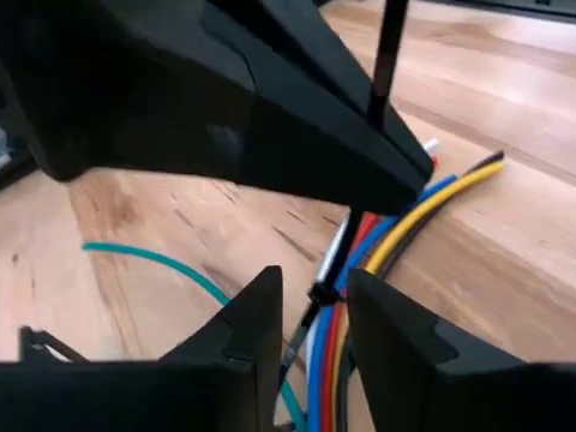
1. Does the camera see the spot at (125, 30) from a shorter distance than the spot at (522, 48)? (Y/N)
Y
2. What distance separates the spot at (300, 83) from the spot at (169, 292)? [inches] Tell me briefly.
Just about 6.5 in.
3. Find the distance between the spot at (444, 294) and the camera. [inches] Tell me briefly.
Maybe 6.7 in.
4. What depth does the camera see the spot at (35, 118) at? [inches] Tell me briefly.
3.0 in.
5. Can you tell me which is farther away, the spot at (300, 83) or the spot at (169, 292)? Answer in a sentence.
The farther one is the spot at (169, 292).
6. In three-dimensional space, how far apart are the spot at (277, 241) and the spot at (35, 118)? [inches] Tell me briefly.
roughly 6.0 in
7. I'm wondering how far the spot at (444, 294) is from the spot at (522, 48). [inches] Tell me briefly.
About 8.3 in.
